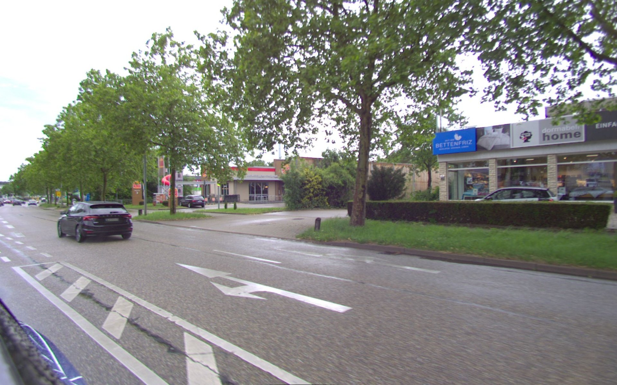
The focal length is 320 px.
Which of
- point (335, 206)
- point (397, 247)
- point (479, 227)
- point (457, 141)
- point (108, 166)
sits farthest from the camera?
point (108, 166)

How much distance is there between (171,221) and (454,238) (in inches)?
692

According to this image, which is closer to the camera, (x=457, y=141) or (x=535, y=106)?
(x=535, y=106)

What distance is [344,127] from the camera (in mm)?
17816

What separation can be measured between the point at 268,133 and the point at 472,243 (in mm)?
9391

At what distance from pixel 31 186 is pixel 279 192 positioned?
64.8 metres

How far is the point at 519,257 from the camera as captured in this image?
23.9 feet

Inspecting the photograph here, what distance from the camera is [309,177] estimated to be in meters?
28.1

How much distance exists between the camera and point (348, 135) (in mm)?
17825

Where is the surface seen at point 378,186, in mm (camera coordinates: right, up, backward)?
(8696, 574, -37565)

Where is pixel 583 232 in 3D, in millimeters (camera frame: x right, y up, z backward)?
(7756, -1119, -8903)

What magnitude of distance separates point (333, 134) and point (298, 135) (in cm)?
220

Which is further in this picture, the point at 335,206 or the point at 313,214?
the point at 335,206

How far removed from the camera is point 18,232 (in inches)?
614

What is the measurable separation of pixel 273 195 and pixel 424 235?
42.3m

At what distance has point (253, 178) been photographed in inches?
1888

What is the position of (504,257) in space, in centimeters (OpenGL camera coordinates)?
(464, -148, -742)

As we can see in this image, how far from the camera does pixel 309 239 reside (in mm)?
11502

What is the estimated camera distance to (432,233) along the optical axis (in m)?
10.4

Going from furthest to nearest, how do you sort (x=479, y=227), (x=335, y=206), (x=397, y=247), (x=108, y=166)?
(x=108, y=166), (x=335, y=206), (x=479, y=227), (x=397, y=247)

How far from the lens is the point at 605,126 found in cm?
1650

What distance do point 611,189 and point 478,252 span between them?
1492cm

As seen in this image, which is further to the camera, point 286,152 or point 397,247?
point 286,152
